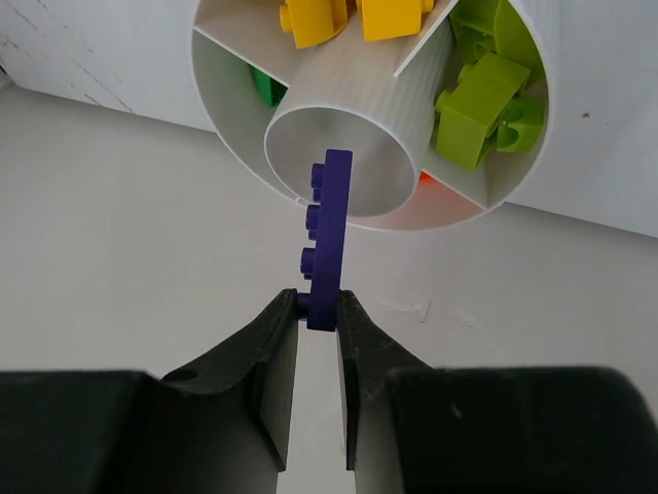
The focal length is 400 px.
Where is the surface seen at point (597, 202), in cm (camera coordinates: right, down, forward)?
(19.3, -3.7, 28.8)

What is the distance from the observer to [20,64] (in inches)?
14.01

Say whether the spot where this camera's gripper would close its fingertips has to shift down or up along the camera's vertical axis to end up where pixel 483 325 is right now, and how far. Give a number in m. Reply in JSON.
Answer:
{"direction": "down", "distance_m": 0.035}

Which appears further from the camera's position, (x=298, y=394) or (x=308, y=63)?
(x=298, y=394)

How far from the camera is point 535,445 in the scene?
0.030 meters

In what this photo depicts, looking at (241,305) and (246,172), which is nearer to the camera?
(241,305)

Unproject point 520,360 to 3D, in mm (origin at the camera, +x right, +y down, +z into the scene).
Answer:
(127, 72, 268)

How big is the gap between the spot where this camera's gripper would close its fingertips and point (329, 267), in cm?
1.7

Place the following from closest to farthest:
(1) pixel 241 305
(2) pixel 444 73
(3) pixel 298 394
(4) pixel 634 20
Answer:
(2) pixel 444 73
(4) pixel 634 20
(3) pixel 298 394
(1) pixel 241 305

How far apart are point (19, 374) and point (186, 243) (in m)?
0.293

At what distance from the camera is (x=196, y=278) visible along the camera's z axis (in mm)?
299

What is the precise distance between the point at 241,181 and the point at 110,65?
0.137 m

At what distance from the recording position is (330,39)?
0.150 metres

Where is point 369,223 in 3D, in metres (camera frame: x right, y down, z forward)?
(0.021, -0.016, 0.230)

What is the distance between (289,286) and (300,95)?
0.576 ft

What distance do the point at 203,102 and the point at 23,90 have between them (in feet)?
1.103

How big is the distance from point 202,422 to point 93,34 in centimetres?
35.0

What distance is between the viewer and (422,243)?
0.310m

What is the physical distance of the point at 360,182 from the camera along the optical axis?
18.7cm

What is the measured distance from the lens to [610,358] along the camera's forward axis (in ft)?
0.878

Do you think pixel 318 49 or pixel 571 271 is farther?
pixel 571 271

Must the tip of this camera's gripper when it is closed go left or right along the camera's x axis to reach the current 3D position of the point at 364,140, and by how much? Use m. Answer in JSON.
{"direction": "right", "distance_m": 0.022}

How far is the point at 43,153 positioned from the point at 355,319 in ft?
1.241

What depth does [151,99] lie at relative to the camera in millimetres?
340

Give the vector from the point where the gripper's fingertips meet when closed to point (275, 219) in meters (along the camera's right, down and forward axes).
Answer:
(-0.040, -0.043, 0.173)

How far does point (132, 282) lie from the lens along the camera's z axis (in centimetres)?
29.7

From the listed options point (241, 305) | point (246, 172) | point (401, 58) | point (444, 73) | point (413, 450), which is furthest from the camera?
point (246, 172)
